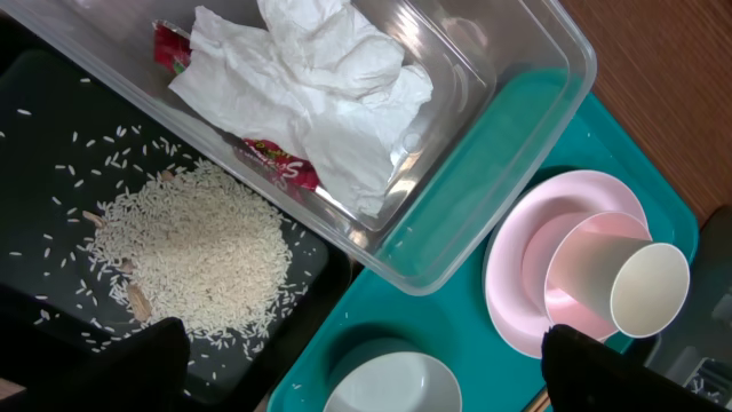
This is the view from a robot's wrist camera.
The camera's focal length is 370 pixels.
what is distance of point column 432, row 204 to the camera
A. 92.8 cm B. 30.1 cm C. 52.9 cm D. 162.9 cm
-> B
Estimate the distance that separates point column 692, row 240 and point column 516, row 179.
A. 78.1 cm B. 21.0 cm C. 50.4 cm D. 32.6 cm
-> D
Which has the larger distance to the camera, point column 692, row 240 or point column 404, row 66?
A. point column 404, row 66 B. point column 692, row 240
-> B
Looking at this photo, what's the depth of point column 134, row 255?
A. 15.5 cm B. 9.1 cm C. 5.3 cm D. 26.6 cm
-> D
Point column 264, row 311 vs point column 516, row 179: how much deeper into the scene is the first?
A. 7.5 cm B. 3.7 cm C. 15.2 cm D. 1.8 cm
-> A
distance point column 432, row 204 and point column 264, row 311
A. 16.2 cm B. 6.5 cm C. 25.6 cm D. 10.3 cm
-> A
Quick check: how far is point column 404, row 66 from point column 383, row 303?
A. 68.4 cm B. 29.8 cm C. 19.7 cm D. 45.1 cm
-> C
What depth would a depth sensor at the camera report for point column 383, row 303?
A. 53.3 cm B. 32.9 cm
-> B
